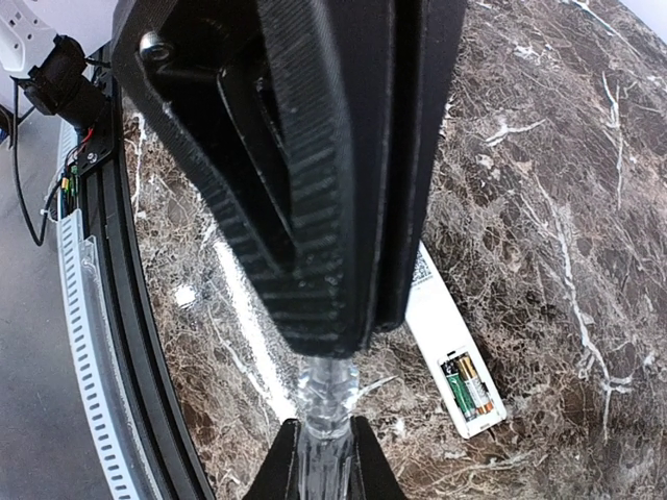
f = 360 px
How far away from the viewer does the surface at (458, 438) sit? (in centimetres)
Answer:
22.4cm
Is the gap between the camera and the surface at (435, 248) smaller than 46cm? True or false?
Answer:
True
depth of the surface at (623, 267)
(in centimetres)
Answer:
22.5cm
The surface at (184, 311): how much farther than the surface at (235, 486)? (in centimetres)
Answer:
5.4cm
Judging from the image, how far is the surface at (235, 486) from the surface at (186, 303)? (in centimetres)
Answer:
16.6cm
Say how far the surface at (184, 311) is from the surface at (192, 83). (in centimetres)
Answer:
27.2cm
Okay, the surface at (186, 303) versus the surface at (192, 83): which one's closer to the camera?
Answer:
The surface at (192, 83)
